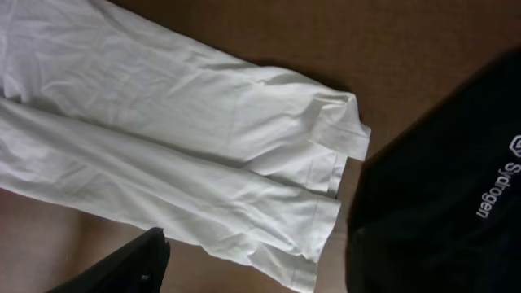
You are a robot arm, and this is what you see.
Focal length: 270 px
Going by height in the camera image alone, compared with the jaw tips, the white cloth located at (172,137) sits higher.
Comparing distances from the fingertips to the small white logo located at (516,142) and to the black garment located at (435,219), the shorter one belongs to the black garment.
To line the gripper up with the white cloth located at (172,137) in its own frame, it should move 0.109 meters left and 0.058 meters down.
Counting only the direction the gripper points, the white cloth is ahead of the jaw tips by 0.235 meters.
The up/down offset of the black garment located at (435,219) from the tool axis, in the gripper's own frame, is 0.115 meters down.
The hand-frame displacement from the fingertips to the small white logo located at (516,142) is 0.256 meters right, 0.034 meters down and 0.169 meters forward.
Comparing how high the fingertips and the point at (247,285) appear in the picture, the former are higher.
